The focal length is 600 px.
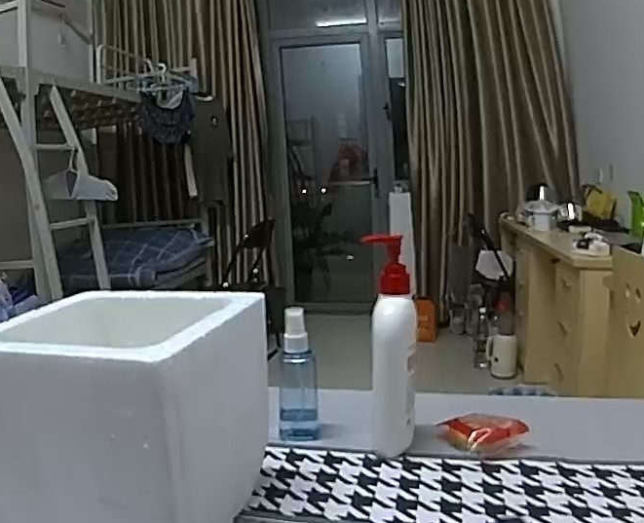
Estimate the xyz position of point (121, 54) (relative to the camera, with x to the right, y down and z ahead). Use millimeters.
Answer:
(-1354, -1507, 3886)

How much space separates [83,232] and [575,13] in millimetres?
3408

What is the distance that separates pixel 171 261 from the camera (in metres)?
3.515

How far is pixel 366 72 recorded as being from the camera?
13.372 ft

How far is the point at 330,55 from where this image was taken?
13.472 feet

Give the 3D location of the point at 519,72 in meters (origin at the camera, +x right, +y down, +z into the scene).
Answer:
(1.346, -1.287, 3.736)

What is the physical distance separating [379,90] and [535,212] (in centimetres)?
161.3

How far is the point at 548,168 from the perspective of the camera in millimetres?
3761

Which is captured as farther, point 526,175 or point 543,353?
point 526,175

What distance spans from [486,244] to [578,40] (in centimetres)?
149.0

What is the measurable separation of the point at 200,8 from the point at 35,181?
2.593 m

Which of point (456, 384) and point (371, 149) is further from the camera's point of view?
point (371, 149)

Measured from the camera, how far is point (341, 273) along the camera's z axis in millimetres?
4290

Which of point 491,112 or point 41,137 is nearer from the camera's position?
point 41,137

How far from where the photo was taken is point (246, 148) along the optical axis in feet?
13.349

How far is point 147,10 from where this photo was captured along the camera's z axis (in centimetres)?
406.2

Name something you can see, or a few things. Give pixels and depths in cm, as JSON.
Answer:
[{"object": "red packet", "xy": [484, 432], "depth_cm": 52.2}, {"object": "lotion bottle", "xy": [392, 356], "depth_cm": 51.3}]

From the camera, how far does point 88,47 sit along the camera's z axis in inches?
163.94
